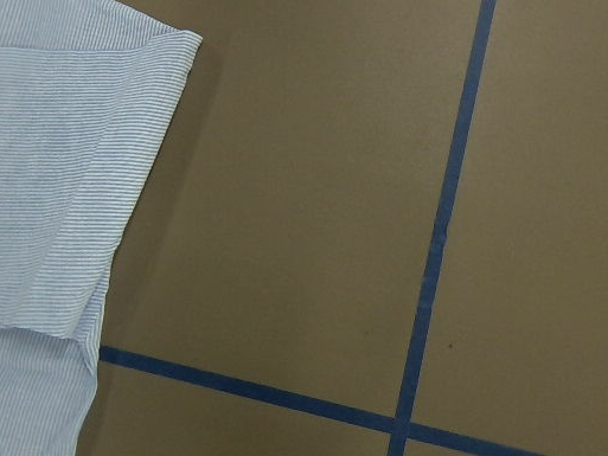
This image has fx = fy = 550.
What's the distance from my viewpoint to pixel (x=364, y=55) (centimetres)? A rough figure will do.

Approximately 39 cm.

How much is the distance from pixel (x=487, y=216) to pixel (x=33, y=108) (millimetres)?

Best guess: 325 mm.

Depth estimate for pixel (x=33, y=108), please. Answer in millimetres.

It's about 384 mm away.

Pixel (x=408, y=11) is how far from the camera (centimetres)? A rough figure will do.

The camera is 39 cm from pixel (x=408, y=11).

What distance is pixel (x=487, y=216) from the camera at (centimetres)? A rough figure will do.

The depth is 37 cm.

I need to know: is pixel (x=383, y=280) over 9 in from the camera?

Yes.

